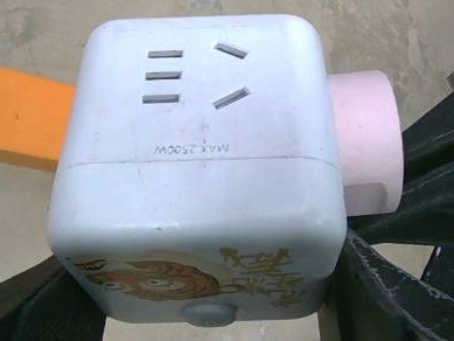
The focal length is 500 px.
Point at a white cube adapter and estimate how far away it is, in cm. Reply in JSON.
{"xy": [196, 221], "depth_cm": 8.8}
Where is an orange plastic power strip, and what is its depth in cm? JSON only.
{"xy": [0, 112], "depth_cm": 28.8}
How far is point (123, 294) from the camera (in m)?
0.11
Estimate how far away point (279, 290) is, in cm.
11.3
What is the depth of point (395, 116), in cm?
11.7
